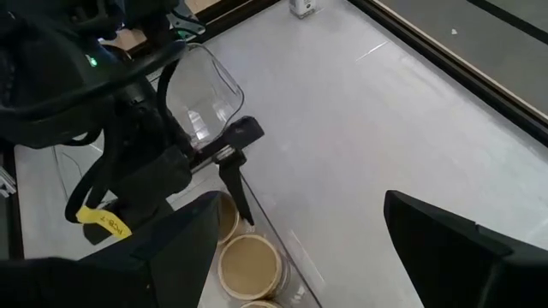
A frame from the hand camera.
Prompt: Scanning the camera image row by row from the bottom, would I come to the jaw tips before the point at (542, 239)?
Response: no

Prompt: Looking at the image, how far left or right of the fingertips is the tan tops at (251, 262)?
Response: 36 millimetres to the left

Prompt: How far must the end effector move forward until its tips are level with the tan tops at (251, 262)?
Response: 121 millimetres

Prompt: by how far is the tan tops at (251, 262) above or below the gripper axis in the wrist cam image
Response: 137 millimetres down

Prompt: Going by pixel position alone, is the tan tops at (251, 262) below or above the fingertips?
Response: below

